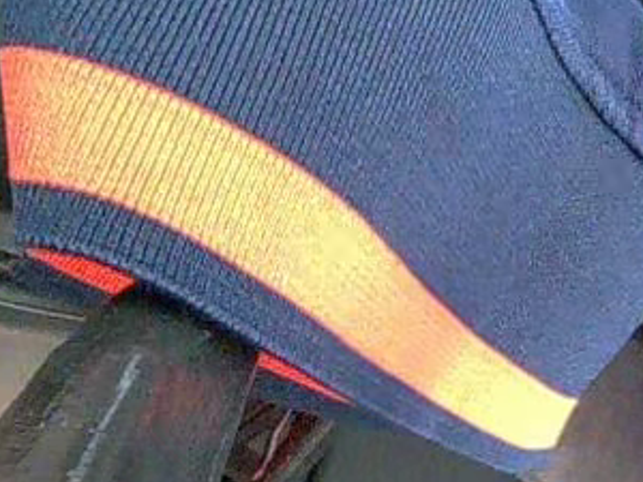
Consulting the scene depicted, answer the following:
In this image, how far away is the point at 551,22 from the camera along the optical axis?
0.120 meters

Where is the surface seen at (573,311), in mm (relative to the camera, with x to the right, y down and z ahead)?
(42, 12, 141)

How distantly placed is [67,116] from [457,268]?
2.22 inches

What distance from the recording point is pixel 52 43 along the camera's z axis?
0.090 meters

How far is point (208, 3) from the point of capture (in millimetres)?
92

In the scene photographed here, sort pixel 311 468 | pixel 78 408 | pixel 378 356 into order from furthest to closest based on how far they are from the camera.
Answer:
pixel 311 468 → pixel 378 356 → pixel 78 408

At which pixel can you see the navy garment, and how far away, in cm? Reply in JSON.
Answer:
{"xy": [331, 69], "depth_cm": 9.9}

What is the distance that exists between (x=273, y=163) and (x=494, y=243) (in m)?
0.042

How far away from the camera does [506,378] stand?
138 mm

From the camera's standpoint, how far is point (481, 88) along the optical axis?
112mm

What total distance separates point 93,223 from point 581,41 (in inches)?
3.08

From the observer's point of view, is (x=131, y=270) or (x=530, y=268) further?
(x=530, y=268)

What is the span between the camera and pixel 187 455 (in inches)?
2.94

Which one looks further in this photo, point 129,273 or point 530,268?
point 530,268

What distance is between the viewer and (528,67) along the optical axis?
0.117m

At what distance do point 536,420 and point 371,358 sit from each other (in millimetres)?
47

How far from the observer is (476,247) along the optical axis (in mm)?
122

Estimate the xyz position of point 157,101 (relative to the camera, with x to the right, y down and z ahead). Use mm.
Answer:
(-16, -14, 90)
